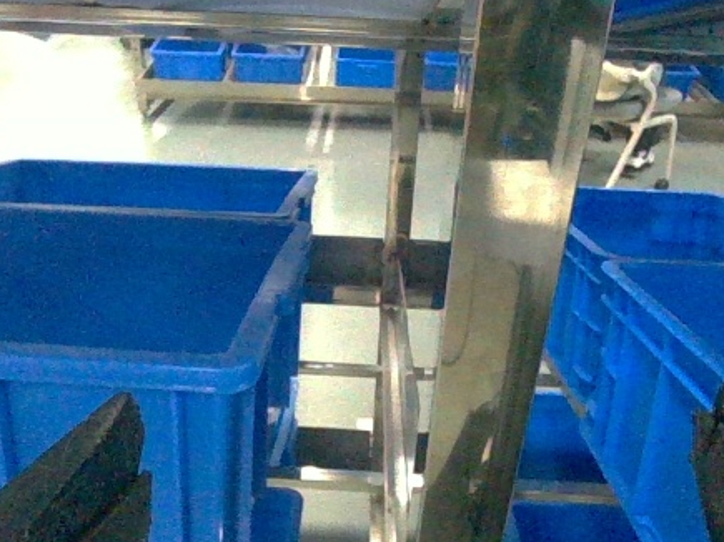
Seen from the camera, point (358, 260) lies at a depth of 106 centimeters.
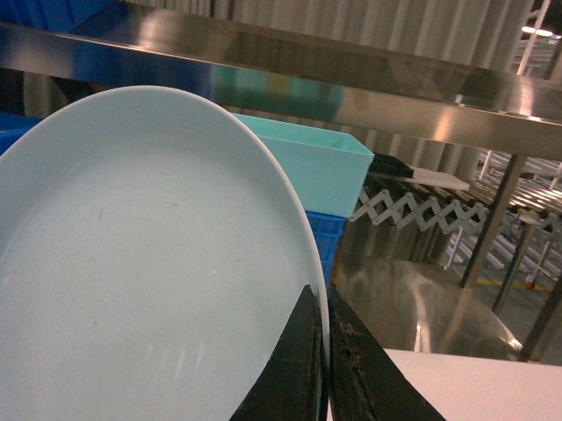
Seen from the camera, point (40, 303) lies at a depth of 14 centimeters.
